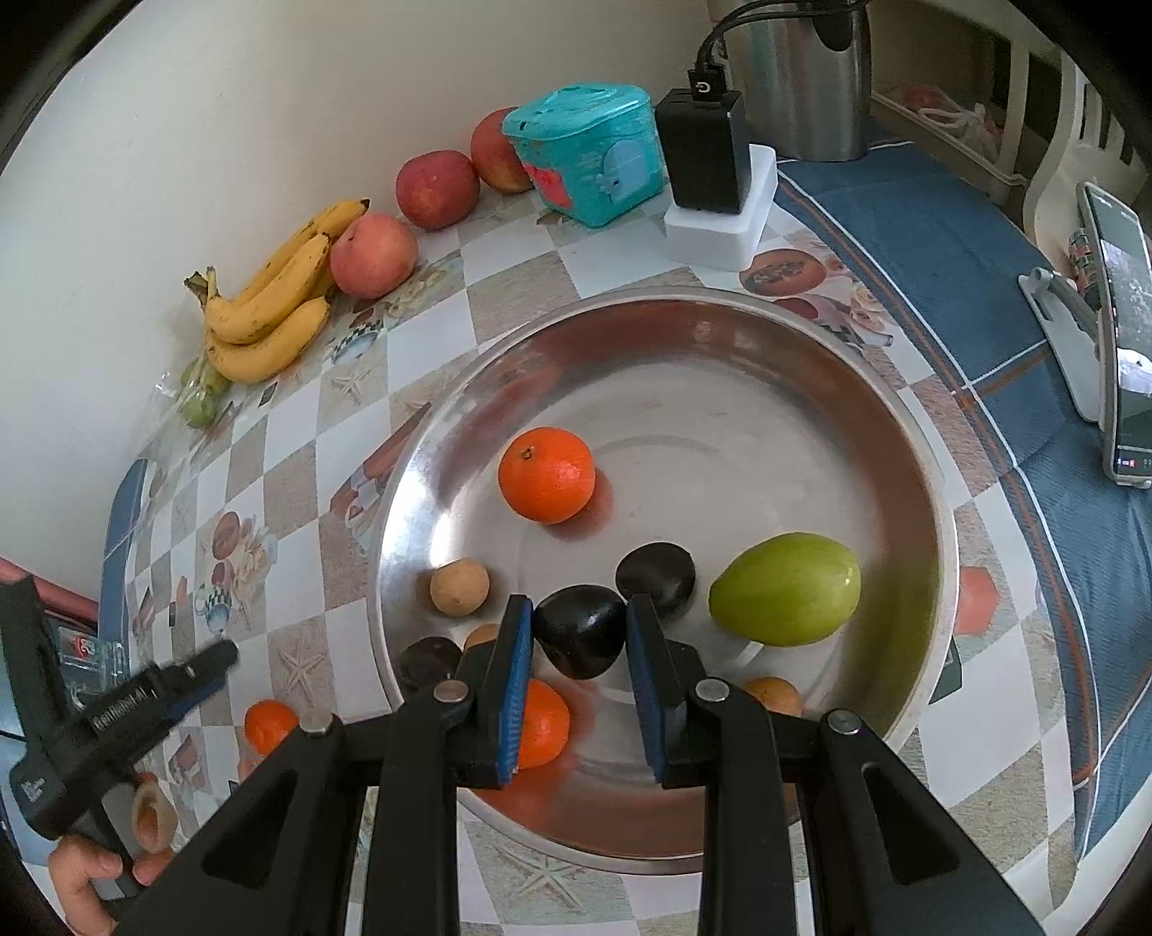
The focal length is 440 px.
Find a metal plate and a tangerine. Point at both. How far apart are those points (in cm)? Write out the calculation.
Metal plate: pixel (729, 424), depth ≈ 18.5 cm
Tangerine: pixel (546, 476), depth ≈ 17.0 cm
Gap in the image plane ≈ 8.3 cm
Depth gap = 18.5 − 17.0 = 1.5 cm
Total distance = √(gap in the image plane² + depth gap²) = √(8.3² + 1.5²) = 8.4 cm
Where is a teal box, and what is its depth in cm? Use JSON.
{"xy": [585, 144], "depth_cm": 19.9}
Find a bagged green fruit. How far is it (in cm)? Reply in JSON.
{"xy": [790, 590], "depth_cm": 12.7}
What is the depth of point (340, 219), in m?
0.289
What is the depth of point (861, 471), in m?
0.151
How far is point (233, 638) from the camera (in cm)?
24.7
